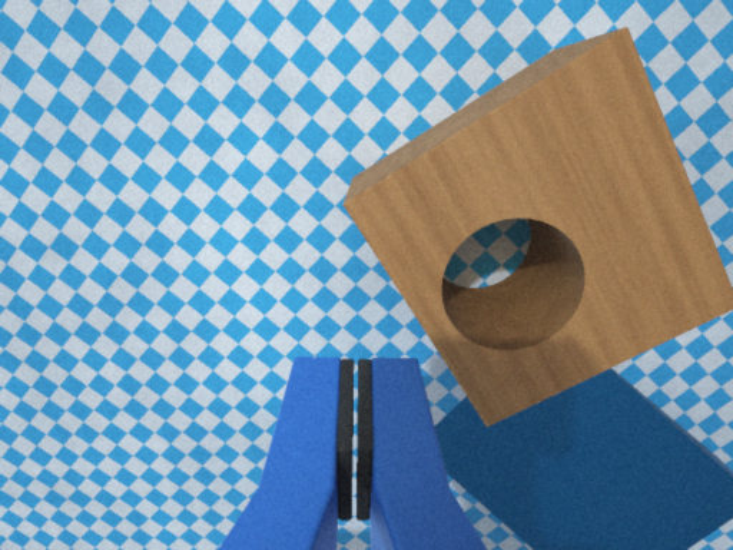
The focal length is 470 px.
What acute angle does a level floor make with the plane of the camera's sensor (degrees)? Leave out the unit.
20

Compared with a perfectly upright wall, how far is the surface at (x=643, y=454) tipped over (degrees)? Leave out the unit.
78

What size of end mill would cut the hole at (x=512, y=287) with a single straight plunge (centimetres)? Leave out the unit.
4

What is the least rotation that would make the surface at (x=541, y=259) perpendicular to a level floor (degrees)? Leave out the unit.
0

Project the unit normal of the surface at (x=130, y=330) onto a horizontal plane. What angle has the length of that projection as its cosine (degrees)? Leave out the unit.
90

